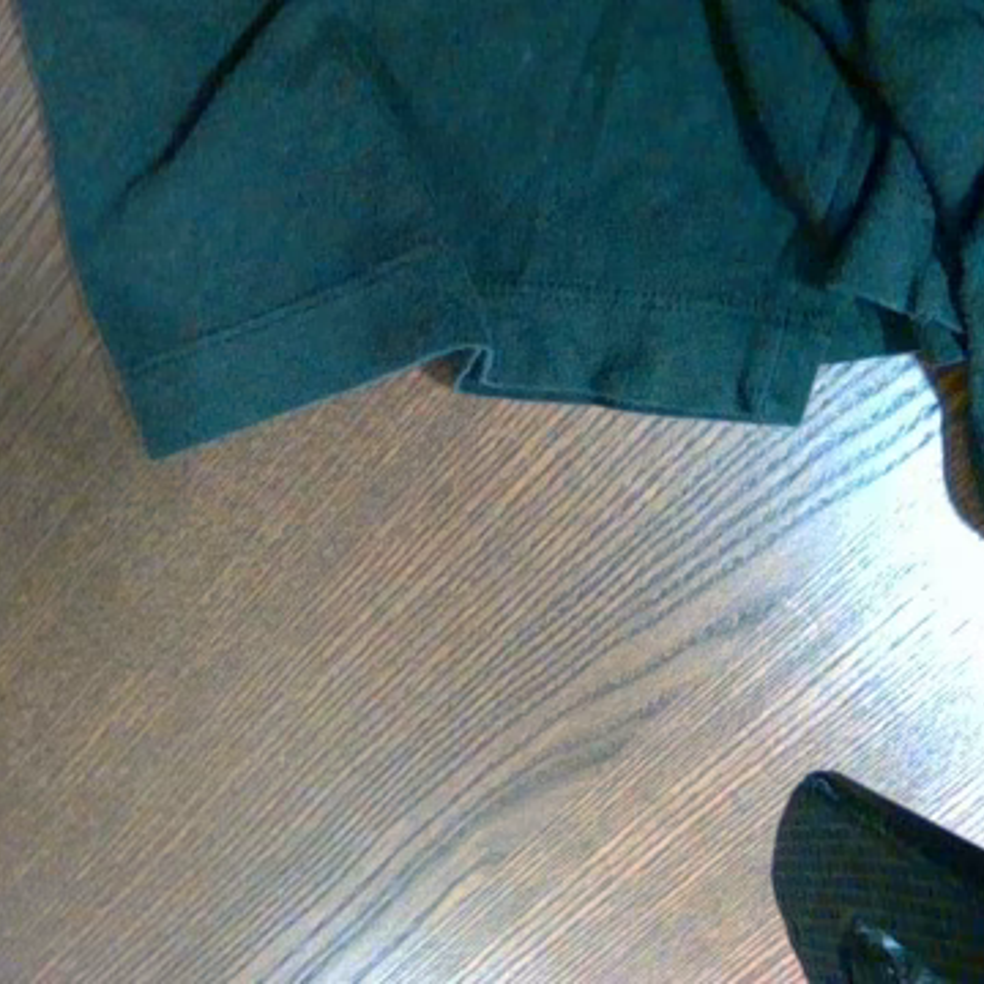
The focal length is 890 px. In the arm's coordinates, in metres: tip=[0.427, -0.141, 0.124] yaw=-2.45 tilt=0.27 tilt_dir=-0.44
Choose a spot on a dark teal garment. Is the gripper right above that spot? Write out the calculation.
Dark teal garment: at (649, 203)
Where the gripper would land: (426, 531)
Error right in the image ≈ 0.048 m
Error up in the image ≈ 0.078 m
Image right, in the arm's axes = (cos(yaw), sin(yaw)) = (cos(-2.45), sin(-2.45)) = (-0.770, -0.638)
Image up, in the arm's axes = (-sin(yaw), cos(yaw)) = (0.638, -0.770)
Move = error right · image right + error up · image up = 0.048 · (-0.770, -0.638) + 0.078 · (0.638, -0.770) = (0.013, -0.091) m
Target = tip + move = (0.427, -0.141) + (0.013, -0.091) = (0.440, -0.232) m
Distance to move = √(0.013² + (-0.091)²) = 0.092 m
Lined up (within 0.02 m)? 0.092 ≥ 0.02, so no
